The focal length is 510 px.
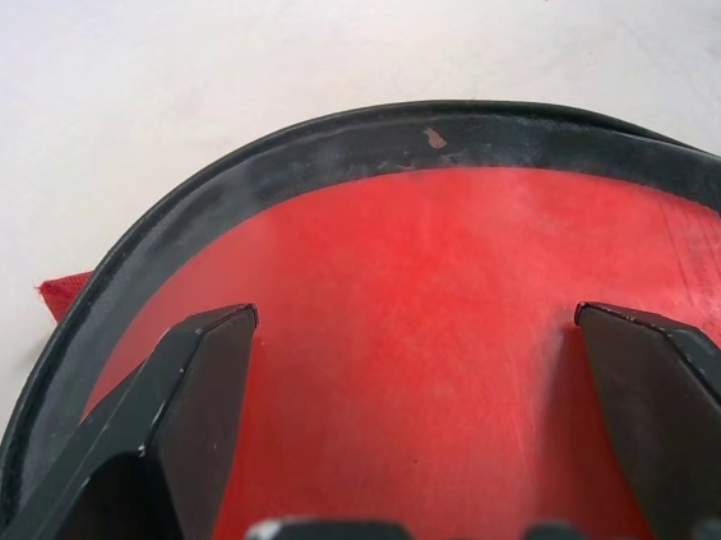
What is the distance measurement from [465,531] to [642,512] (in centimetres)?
3.0

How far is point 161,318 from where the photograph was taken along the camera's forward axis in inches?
4.54

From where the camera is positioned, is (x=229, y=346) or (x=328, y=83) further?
(x=328, y=83)

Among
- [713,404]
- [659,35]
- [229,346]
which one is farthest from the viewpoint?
[659,35]

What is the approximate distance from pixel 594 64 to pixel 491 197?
91 millimetres

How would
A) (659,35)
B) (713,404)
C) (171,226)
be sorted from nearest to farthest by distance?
(713,404), (171,226), (659,35)

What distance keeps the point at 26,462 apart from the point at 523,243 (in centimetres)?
11.3

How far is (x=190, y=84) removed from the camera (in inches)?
8.03

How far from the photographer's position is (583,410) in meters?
0.094

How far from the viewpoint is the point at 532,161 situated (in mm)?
130

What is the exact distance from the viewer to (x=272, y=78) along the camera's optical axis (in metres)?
0.199

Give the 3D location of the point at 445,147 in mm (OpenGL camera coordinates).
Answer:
(23, 33, -135)

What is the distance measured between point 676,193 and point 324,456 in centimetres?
10.3

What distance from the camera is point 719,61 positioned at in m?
0.173

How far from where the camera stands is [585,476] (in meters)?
0.088

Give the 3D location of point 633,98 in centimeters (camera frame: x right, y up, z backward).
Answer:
(9.1, 5.7, -16.4)

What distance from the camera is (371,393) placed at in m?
0.101

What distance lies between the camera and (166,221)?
0.130 meters

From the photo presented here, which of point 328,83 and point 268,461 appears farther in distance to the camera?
point 328,83

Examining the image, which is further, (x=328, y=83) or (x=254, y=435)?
(x=328, y=83)

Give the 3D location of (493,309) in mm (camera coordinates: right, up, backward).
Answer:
(29, -9, -109)
